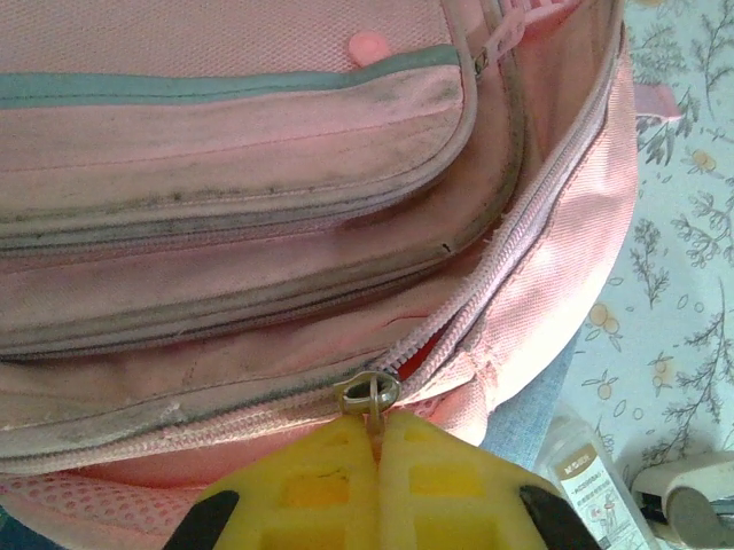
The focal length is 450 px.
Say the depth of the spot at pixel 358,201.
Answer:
15.3cm from the camera.
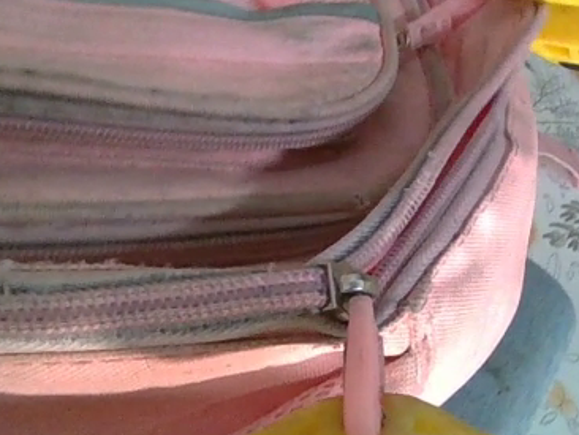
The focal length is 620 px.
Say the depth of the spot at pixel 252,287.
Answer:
9.9cm from the camera.
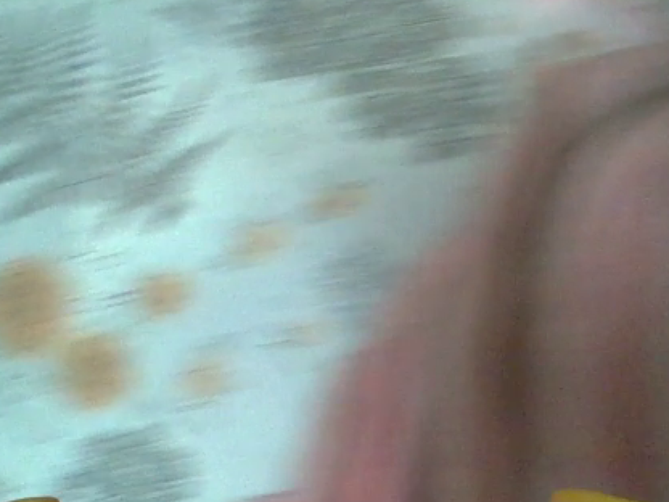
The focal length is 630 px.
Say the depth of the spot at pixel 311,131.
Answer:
26.3cm from the camera.
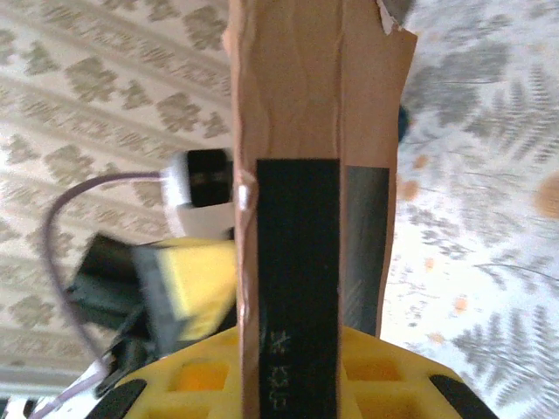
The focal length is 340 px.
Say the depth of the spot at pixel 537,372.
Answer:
26.1cm from the camera.
